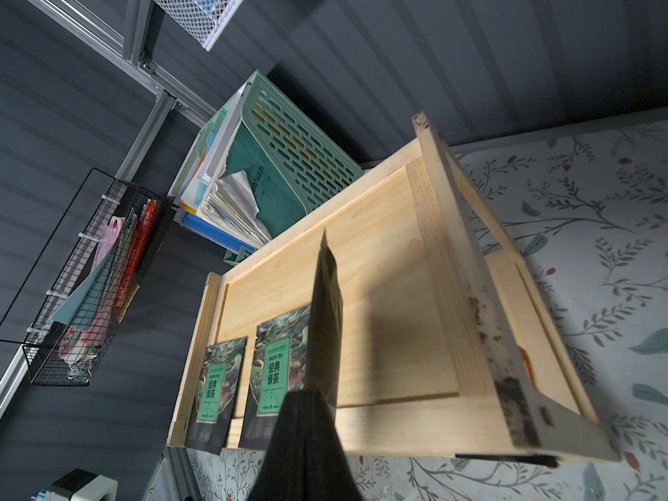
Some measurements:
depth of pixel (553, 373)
I'd estimate 26.3 centimeters.
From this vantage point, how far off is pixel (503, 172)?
Roughly 39.2 centimeters from the viewpoint.
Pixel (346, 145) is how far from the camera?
I'd say 60.5 centimeters.
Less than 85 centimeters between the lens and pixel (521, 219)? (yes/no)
yes
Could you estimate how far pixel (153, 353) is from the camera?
It's about 67.8 centimeters away.
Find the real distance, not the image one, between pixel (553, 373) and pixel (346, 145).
Looks like 49.0 centimeters.
